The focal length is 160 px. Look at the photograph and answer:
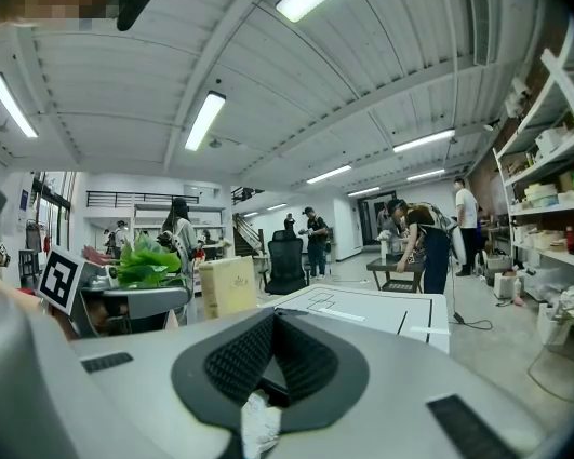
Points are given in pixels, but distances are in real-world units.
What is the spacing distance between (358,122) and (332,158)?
1410 mm

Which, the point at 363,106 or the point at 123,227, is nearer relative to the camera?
the point at 363,106

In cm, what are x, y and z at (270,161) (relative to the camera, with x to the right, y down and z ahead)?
(-35.0, -153.4, 346.8)

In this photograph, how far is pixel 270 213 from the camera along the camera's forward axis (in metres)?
5.781

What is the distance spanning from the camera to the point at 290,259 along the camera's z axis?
2340mm

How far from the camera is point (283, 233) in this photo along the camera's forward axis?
2.482m

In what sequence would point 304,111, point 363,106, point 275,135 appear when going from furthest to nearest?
point 275,135 → point 304,111 → point 363,106

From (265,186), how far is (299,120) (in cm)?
262.3

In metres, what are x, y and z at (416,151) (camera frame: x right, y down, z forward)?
(3.456, -1.998, 3.452)

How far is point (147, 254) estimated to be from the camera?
237 mm

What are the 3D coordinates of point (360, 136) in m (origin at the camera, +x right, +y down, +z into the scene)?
(1.578, -1.935, 3.014)

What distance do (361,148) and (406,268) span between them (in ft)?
10.230

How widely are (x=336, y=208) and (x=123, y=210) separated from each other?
322.91 inches

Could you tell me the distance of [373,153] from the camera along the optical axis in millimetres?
3773

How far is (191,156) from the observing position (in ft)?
9.990

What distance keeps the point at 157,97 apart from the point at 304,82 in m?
1.965

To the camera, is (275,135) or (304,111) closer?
(304,111)

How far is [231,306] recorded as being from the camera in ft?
1.143

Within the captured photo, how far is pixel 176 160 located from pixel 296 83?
3.008 metres

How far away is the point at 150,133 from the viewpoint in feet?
6.530

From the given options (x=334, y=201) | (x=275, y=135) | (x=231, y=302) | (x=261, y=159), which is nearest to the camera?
(x=231, y=302)

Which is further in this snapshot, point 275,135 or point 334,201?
point 334,201

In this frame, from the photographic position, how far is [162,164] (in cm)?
305.7
